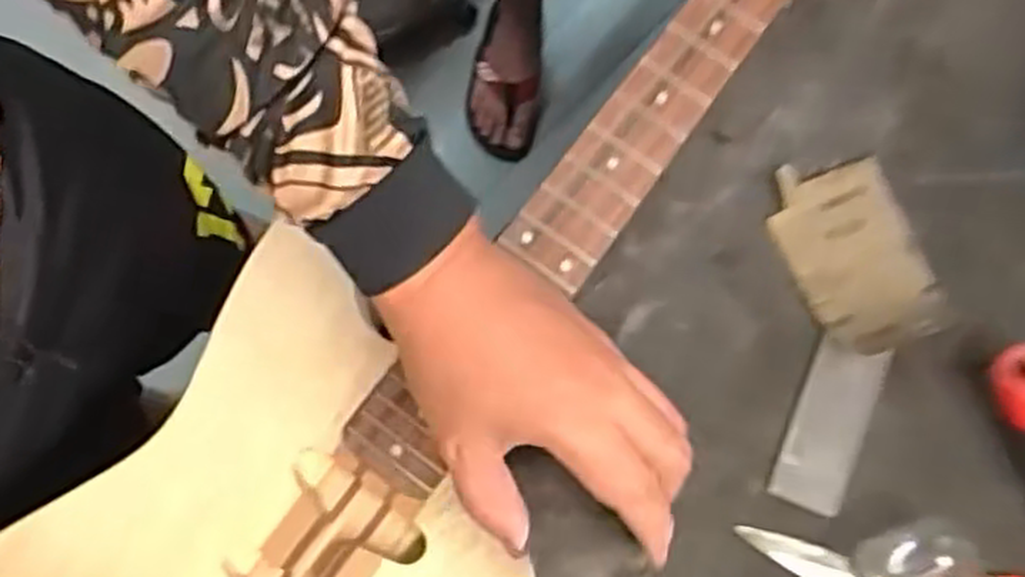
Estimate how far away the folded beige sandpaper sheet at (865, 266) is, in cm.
52.1
